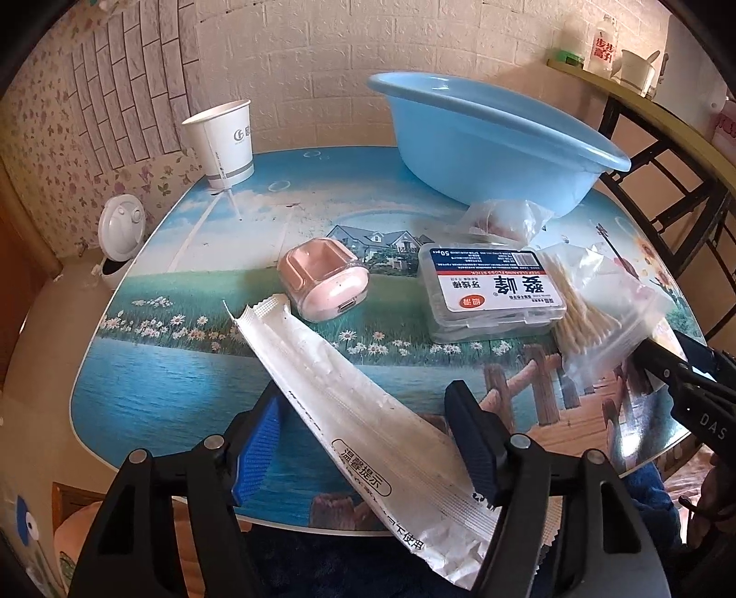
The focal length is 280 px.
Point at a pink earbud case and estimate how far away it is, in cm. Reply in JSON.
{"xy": [322, 285], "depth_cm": 13.0}
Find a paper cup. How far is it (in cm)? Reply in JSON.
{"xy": [226, 143], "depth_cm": 21.2}
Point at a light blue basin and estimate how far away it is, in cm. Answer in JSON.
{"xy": [483, 152], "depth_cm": 15.7}
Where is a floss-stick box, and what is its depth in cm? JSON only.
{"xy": [488, 295], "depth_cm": 12.9}
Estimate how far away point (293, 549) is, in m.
0.084
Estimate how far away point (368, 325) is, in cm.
14.8
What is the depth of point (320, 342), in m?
0.134
